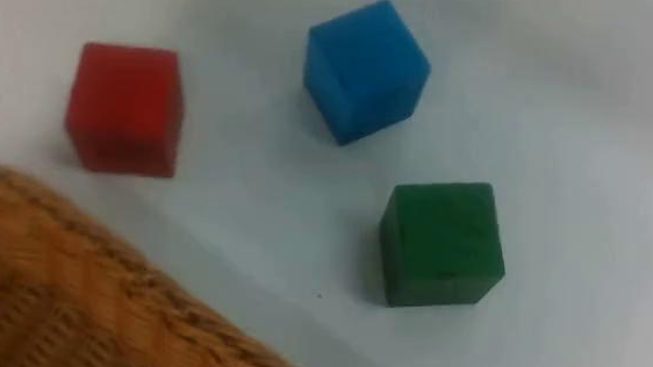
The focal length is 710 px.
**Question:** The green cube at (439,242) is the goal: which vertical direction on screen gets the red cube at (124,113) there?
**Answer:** down

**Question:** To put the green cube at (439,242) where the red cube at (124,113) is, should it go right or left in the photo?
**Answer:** left

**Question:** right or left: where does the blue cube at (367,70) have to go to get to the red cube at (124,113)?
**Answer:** left

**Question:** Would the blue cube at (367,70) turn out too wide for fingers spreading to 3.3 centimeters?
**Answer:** Yes.

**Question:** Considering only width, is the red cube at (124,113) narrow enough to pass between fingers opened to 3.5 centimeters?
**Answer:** No.

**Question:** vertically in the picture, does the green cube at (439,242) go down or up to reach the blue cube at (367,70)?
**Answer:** up

